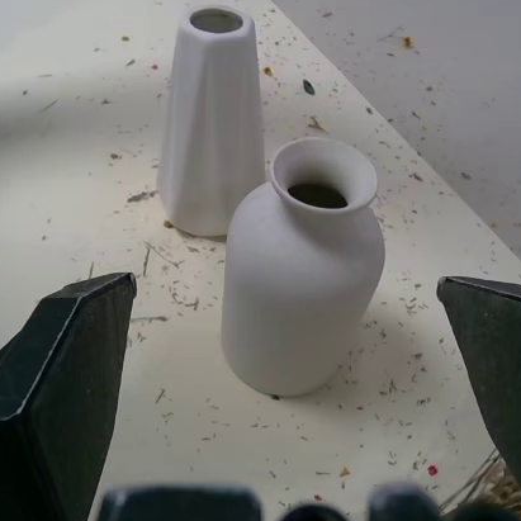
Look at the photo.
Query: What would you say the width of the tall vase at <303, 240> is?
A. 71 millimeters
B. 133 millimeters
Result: A
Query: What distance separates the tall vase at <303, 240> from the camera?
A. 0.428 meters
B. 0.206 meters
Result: B
